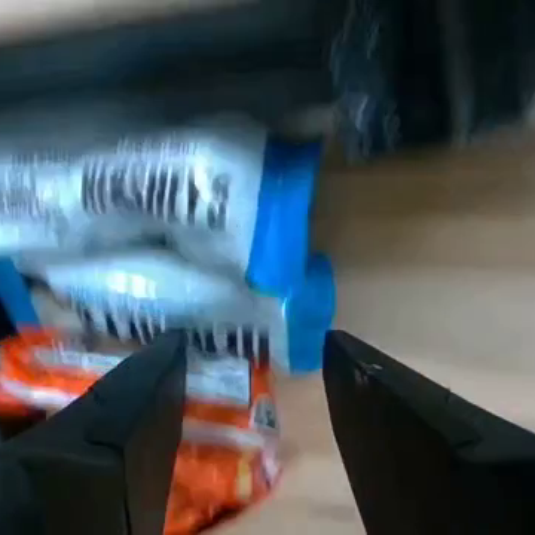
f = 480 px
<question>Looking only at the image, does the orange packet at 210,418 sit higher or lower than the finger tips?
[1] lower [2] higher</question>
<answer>[1]</answer>
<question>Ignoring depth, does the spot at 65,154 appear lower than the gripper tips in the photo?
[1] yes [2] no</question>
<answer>[2]</answer>
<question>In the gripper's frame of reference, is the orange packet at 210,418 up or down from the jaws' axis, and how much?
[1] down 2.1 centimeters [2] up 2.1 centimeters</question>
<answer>[1]</answer>
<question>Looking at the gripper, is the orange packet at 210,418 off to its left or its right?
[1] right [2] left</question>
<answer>[2]</answer>
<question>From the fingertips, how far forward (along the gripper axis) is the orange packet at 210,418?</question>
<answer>0.5 centimeters</answer>
